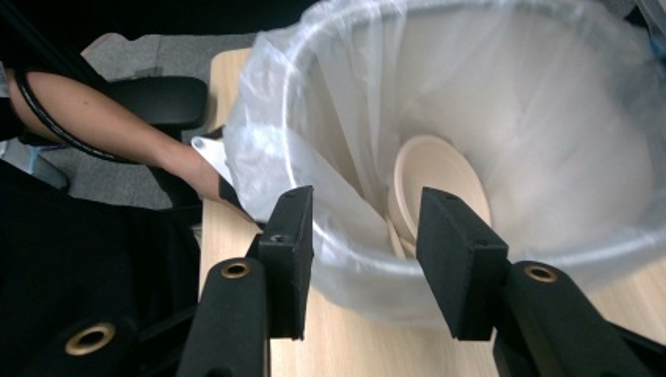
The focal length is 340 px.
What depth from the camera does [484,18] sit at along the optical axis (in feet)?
0.765

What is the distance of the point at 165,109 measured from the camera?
455 mm

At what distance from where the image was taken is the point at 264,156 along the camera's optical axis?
0.180 meters

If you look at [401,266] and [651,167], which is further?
[651,167]

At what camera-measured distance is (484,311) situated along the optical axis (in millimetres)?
75

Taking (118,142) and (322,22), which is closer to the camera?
(322,22)

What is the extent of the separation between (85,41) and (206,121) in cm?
109.8

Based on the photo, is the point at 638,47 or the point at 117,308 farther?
the point at 117,308

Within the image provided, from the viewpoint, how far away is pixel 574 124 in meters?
0.222

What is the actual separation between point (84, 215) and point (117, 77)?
128.0 cm

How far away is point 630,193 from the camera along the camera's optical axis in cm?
18.1

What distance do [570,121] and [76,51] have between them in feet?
4.707

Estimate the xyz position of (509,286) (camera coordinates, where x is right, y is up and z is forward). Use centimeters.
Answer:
(3.6, -2.0, 6.9)

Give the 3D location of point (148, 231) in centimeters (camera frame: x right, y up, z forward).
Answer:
(-26.7, -6.3, 49.3)

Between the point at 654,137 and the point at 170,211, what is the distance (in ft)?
2.203

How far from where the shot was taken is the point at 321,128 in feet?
0.750

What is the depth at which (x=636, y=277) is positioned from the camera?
368mm

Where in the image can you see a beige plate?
(439,181)
